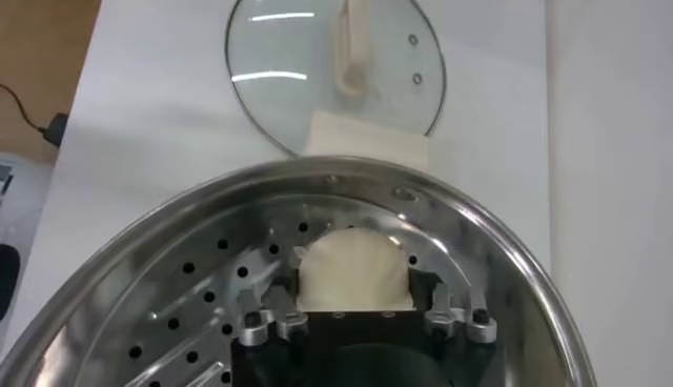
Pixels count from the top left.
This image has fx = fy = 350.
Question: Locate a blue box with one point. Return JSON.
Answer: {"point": null}

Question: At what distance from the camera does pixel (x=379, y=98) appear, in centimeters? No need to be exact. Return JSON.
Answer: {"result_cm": 44}

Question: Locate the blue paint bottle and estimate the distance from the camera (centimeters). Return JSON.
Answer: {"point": null, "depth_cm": null}

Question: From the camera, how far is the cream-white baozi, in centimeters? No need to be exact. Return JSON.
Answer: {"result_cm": 22}

